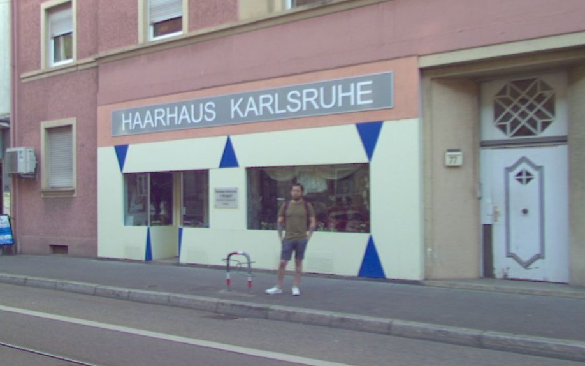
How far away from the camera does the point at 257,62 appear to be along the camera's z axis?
12783 mm

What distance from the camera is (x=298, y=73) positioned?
12.3 m

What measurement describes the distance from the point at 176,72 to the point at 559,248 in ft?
26.4

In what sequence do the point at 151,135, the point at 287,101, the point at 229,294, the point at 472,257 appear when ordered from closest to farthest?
the point at 229,294
the point at 472,257
the point at 287,101
the point at 151,135

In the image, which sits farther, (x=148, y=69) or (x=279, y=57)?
(x=148, y=69)

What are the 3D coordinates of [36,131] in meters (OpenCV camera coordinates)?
(-7.05, -1.41, 16.66)

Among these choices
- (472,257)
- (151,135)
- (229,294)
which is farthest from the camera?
(151,135)

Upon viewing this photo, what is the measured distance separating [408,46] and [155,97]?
5812 millimetres

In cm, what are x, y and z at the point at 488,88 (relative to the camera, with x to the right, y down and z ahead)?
(317, -152, 1143)

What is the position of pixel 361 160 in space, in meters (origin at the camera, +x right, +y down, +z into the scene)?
(1.15, -0.38, 11.63)

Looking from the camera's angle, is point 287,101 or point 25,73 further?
point 25,73

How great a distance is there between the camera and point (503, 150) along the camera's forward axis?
37.1 ft

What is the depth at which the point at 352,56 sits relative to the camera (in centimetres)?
1177

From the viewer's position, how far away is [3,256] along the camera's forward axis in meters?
17.1

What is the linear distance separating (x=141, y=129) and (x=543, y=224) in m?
8.26

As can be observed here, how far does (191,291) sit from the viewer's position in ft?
34.9

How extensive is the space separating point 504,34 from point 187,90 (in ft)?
20.7

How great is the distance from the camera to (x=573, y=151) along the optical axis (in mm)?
10632

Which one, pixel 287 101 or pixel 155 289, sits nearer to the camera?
pixel 155 289

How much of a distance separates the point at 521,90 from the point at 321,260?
4288mm

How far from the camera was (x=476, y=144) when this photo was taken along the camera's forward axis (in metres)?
11.3

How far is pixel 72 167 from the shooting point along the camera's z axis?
52.6 feet

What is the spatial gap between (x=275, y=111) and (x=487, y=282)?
4723mm
